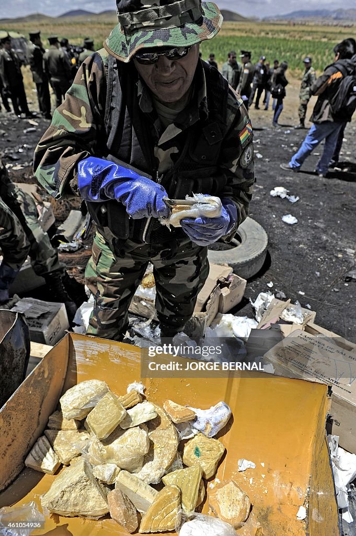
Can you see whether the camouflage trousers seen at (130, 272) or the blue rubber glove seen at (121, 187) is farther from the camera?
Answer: camouflage trousers
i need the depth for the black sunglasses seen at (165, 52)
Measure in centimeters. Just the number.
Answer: 98.0
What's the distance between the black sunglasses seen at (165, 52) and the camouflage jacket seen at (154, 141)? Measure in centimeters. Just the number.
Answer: 24.3
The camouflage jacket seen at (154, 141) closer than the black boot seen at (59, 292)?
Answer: yep
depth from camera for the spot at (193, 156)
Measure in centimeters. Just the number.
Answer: 117.8
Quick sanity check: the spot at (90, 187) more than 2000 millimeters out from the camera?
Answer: nope
